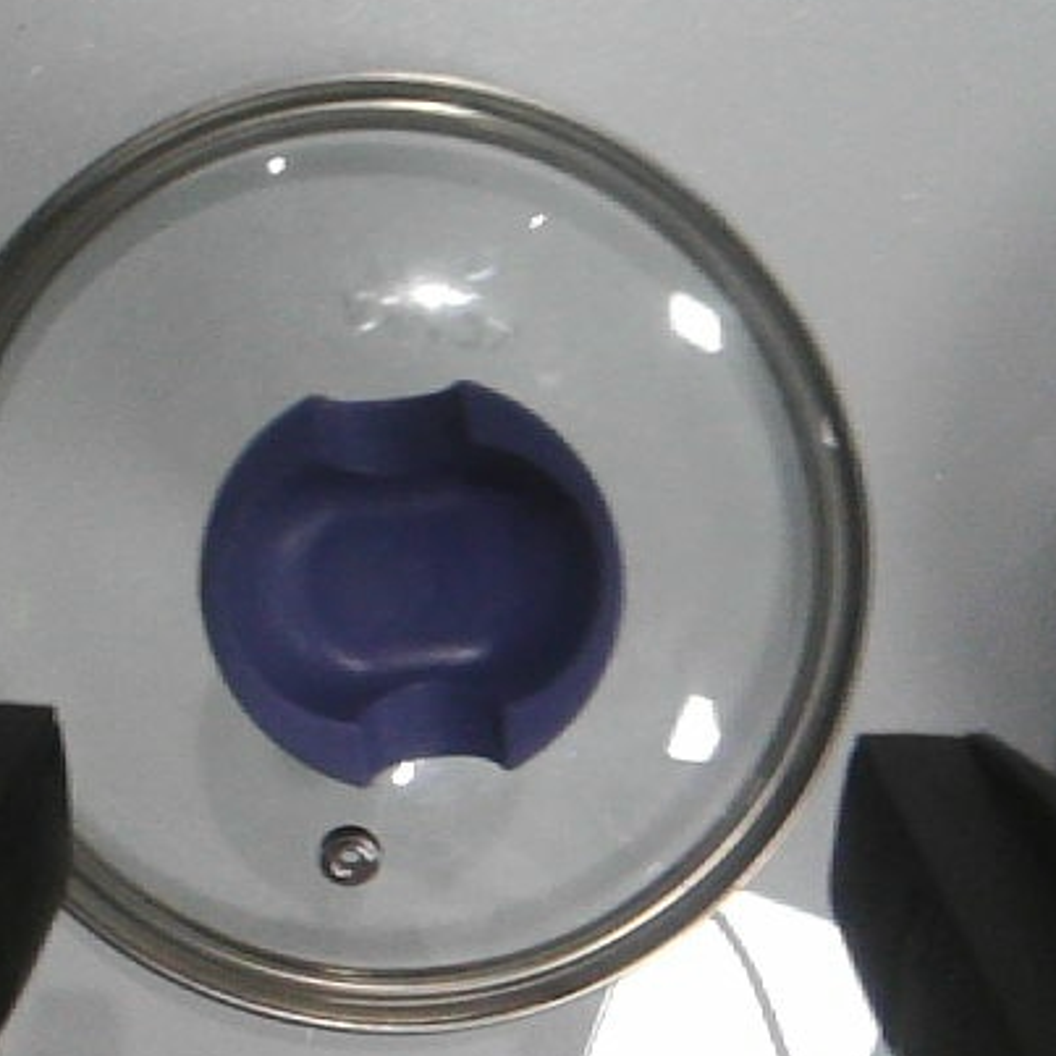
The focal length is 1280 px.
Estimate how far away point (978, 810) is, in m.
0.093
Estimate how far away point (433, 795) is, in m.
0.241
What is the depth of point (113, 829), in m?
0.238
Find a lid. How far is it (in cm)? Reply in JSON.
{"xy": [383, 457], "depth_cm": 19.0}
